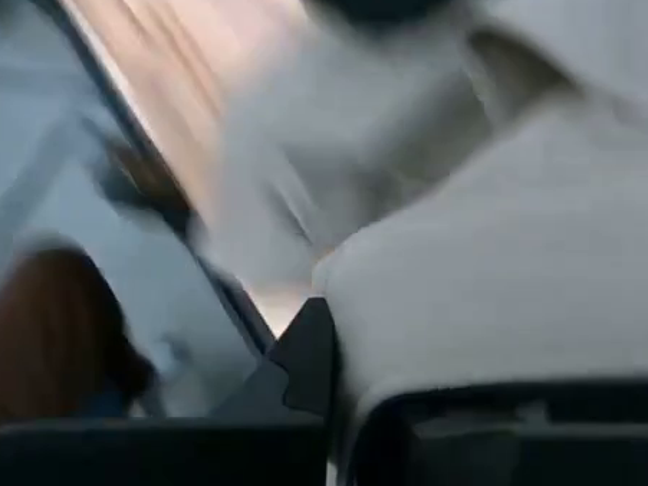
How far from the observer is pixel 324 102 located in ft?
0.93

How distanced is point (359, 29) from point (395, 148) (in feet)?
0.26

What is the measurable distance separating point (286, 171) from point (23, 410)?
1.802ft

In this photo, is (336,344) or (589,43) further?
(589,43)

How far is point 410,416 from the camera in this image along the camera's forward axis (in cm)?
6.2

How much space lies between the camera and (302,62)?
11.78 inches

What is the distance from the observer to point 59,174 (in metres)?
1.69

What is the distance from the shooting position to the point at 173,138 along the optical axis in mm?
359

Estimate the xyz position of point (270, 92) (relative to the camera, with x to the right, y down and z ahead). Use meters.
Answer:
(-0.036, -0.100, 0.307)

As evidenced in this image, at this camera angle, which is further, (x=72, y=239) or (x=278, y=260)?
(x=72, y=239)

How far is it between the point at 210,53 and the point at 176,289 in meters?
1.05

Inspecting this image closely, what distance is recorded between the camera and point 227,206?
0.31 metres

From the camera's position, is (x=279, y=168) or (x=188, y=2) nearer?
(x=279, y=168)

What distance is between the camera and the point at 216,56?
0.35m

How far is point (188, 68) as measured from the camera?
1.187ft

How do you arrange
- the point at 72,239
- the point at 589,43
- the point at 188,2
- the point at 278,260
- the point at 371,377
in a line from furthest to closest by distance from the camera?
the point at 72,239, the point at 188,2, the point at 278,260, the point at 589,43, the point at 371,377

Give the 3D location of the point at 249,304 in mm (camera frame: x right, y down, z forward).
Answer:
(-49, 39, 298)

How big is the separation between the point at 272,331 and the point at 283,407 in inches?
9.03

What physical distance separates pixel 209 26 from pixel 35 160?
179.5 centimetres

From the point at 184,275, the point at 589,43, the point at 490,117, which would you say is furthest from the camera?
the point at 184,275

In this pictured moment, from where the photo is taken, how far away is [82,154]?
5.329ft

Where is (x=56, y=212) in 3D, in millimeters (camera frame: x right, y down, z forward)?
(-997, -115, 1662)

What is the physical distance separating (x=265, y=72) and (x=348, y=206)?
119 mm
